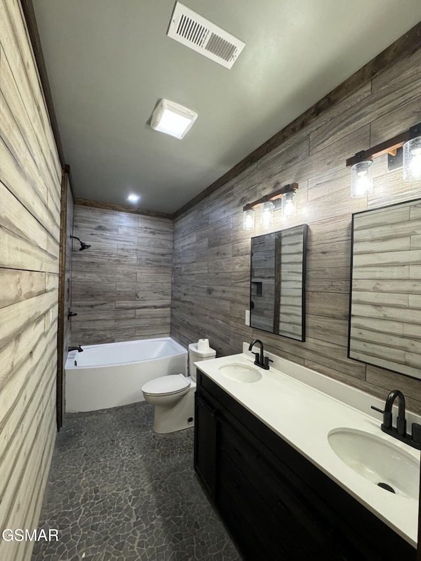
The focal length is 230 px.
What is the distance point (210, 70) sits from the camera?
4.22ft

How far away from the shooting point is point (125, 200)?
11.3 ft

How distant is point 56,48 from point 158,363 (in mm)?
2939

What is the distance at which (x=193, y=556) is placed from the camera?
1259 millimetres

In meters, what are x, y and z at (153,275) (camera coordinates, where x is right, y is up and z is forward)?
(-0.98, 0.08, 3.90)

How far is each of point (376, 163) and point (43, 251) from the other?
1.97 metres

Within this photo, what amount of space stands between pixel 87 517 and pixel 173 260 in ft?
10.2

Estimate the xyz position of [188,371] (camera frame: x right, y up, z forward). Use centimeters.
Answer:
(-27, -114, 282)

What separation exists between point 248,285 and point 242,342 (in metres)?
0.54

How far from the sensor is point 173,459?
1.93m

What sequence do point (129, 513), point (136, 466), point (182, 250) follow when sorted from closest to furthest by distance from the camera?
point (129, 513) → point (136, 466) → point (182, 250)

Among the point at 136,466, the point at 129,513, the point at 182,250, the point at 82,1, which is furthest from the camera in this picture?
the point at 182,250

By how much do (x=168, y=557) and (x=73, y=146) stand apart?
3.04 m

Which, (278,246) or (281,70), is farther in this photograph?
(278,246)

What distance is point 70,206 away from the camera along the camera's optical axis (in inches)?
109

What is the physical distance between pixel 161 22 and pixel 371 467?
7.27ft

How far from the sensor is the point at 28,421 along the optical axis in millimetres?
1103

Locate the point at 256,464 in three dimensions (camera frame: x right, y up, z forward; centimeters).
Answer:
(23, -93, 114)

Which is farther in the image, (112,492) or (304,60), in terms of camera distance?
(112,492)

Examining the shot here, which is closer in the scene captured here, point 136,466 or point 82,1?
point 82,1

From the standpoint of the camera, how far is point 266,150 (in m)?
1.90

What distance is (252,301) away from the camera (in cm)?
202

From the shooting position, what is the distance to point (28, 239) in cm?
105
